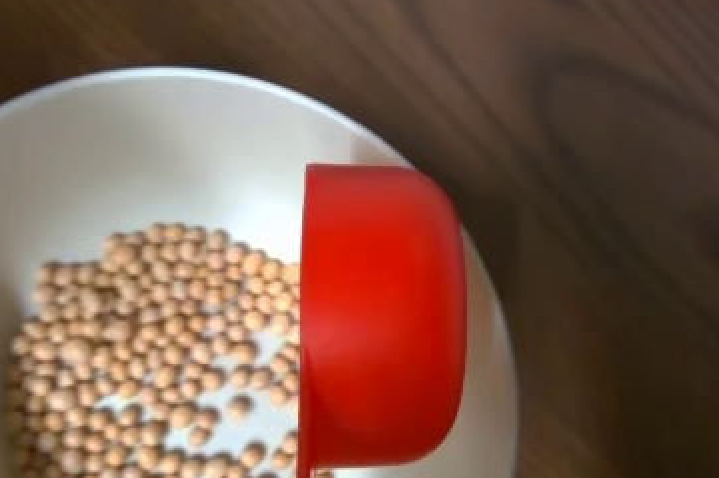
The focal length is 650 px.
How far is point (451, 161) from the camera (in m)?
0.28
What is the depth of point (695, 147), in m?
0.30
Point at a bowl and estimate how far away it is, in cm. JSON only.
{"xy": [131, 149], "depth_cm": 18.2}
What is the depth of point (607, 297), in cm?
28.6
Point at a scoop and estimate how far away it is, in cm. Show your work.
Pixel: (385, 281)
Opposite edges: (302, 356), (462, 359)
Size in pixels = sqrt((462 - 302)**2 + (359 - 356)**2) = 160 px
Real size ~ 2.5 cm
Depth = focal length * real size / size in pixels = 650 * 2.5 / 160 = 10.2 cm
